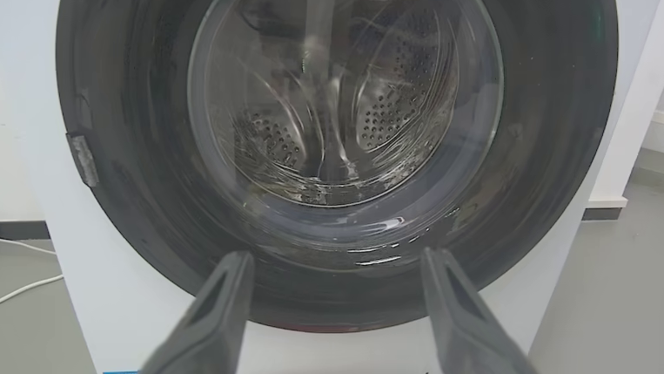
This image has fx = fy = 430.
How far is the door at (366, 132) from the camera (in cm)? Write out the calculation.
True span ≈ 48.4 cm
Opposite edges: (66, 132), (602, 132)
Apparent span = 602 − 66 = 536 px
Depth = focal length × true span ÷ apparent span = 430 × 48.4 ÷ 536 = 38.8 cm
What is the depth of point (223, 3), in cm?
36.2
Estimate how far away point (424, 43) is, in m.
0.41
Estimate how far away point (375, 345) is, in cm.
58.2
